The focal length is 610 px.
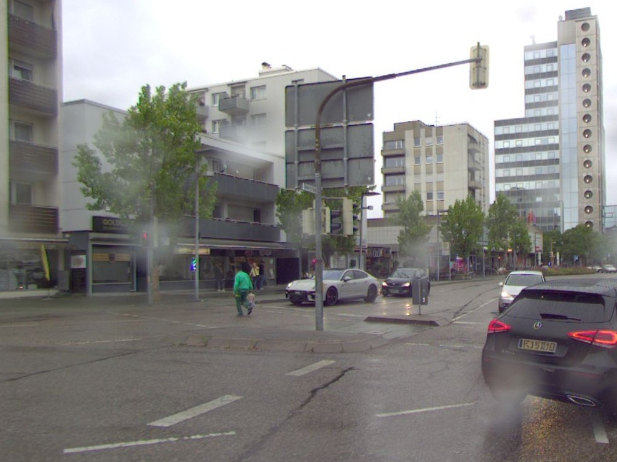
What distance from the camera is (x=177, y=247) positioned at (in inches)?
1636

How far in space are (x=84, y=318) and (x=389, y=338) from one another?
26.1 feet

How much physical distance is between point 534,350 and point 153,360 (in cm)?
591

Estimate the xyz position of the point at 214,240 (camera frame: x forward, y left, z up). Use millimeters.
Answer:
(36185, 5224, -556)

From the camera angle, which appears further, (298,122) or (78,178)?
(78,178)

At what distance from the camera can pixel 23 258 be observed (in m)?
32.3

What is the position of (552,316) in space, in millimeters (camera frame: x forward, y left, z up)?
(5410, -2293, -778)

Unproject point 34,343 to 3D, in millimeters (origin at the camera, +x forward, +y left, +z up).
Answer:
(11097, 4590, -1865)

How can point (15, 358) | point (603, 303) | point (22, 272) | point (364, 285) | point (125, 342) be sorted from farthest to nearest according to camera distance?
point (22, 272)
point (364, 285)
point (125, 342)
point (15, 358)
point (603, 303)

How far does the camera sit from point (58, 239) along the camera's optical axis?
3190 centimetres

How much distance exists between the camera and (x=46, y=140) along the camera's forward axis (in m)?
31.5

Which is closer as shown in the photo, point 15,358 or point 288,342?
point 15,358

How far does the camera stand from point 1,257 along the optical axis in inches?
1170

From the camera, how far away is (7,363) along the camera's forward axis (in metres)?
8.93

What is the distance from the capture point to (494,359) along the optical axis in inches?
216

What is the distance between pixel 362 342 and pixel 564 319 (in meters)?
6.41

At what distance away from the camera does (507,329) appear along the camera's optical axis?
5539 millimetres

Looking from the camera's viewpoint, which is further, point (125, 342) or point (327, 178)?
point (327, 178)

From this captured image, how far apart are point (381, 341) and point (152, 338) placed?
425cm

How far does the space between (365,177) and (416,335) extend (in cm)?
391

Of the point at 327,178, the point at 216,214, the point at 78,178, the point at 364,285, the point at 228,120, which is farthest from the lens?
the point at 228,120

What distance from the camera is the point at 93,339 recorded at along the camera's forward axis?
1143 centimetres

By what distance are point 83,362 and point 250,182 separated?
3270 centimetres
